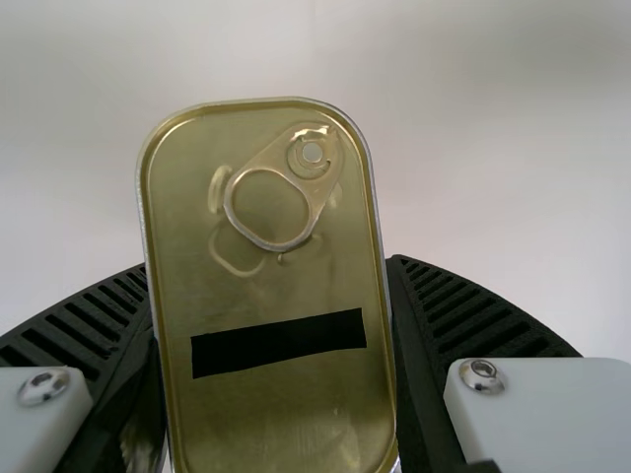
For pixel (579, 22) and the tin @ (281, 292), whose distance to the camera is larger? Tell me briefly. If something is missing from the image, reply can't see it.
Between pixel (579, 22) and the tin @ (281, 292), the object deeper in the scene is pixel (579, 22).

